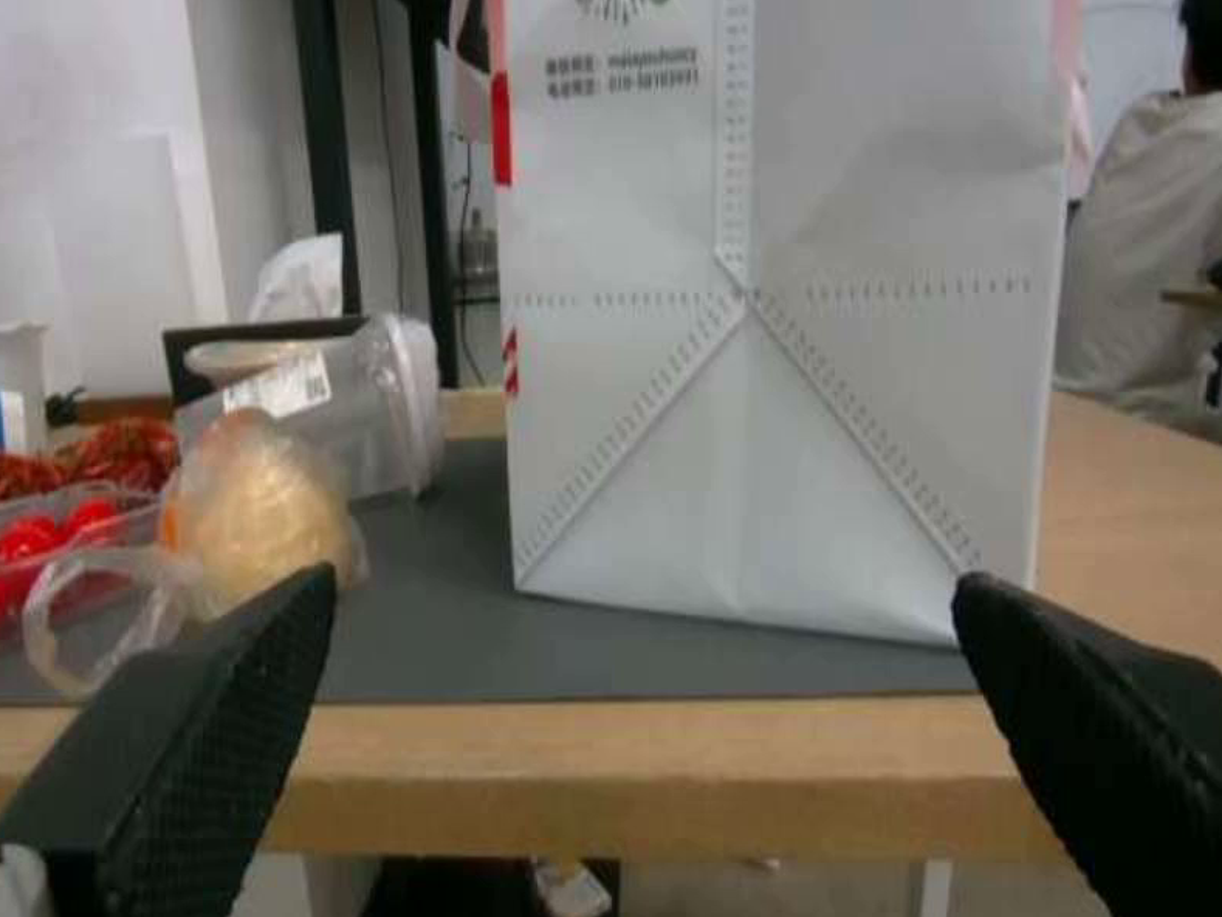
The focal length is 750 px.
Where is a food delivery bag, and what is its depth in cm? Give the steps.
Position in the image: (778, 307)
Opposite edges: (502, 319), (1055, 319)
Span in the image = 1055 - 502 = 553 px
Actual span: about 18.4 cm
Distance = focal length * actual span / span in the image = 750 * 18.4 / 553 = 25.0 cm
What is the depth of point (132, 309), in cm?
81.5
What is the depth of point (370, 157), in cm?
110.3
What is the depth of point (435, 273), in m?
1.35
